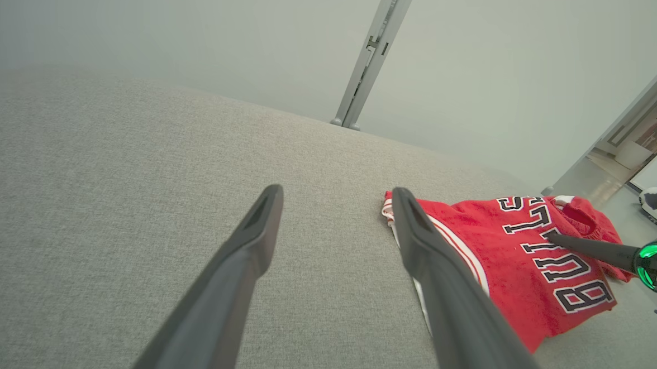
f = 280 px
[INFO] far object the spot at pixel 353,109 vs the spot at pixel 550,161: spot at pixel 550,161
[INFO] lens-to-spot at pixel 230,89 distance (centimeters): 77.7
[INFO] depth at the spot at pixel 75,344 (centimeters): 15.6
[INFO] viewer distance to the spot at pixel 512,216 (centimeters): 34.2
[INFO] the spot at pixel 527,272 depth estimate (centimeters): 30.0
[INFO] estimated depth of the spot at pixel 211,36 (centimeters): 68.7
